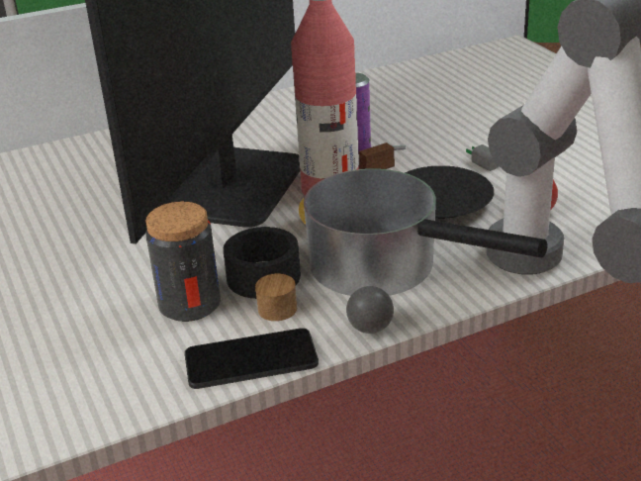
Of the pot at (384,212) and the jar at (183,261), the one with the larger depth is the pot.
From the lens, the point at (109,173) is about 5.0 feet away.
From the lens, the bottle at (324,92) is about 4.4 feet away.
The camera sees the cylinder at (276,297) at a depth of 3.8 feet.
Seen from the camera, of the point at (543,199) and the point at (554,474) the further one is the point at (554,474).
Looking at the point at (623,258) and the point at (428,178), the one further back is the point at (428,178).
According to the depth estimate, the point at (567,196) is 4.6 feet from the camera.
